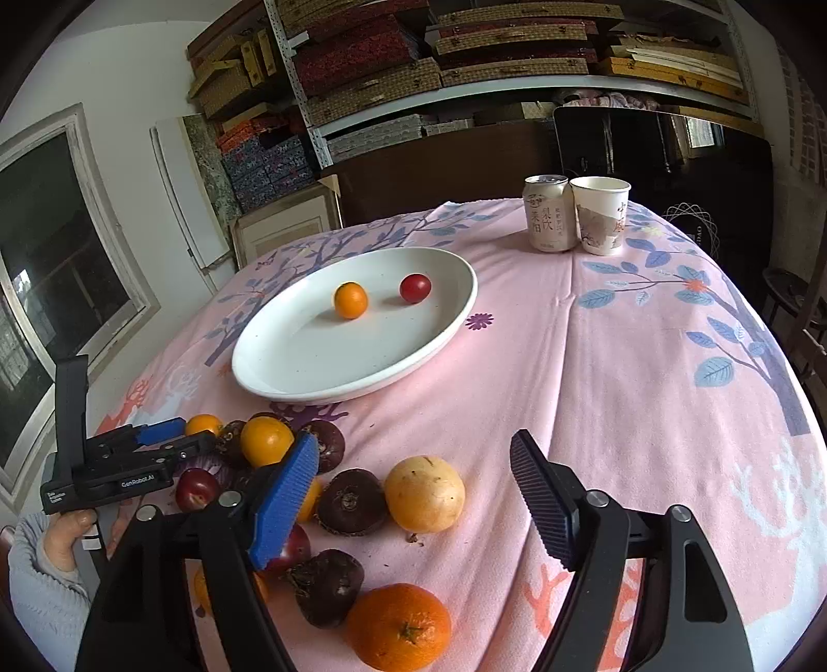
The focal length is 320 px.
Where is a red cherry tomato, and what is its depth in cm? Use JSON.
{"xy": [415, 287], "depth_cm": 32.3}
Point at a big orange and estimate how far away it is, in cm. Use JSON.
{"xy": [398, 626], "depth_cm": 8.9}
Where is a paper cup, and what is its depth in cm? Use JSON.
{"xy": [601, 215], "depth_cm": 28.3}
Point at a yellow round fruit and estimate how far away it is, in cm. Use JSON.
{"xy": [424, 494], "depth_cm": 14.3}
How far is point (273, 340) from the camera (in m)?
0.34
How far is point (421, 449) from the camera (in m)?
0.20
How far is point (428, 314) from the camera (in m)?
0.31
